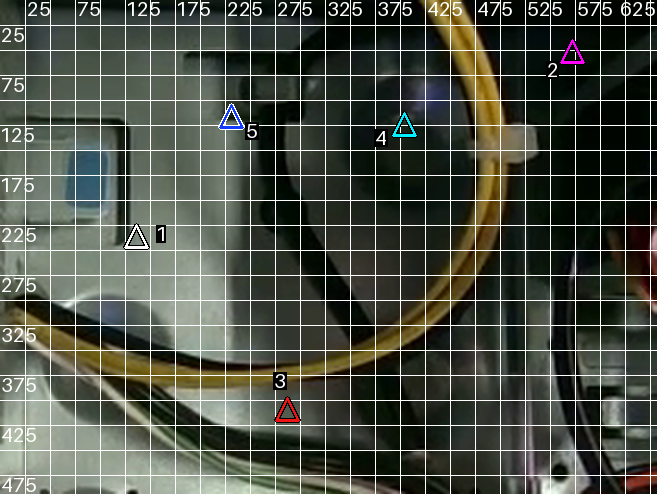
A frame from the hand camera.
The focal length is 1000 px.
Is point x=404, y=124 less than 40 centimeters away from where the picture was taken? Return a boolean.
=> True
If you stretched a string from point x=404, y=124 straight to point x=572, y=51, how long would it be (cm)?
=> 3.8
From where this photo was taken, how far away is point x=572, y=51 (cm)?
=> 22.7
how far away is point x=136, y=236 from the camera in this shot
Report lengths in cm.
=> 20.6
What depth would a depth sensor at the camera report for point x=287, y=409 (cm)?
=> 20.5
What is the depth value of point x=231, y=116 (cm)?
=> 21.5
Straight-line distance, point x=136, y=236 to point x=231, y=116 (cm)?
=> 3.3
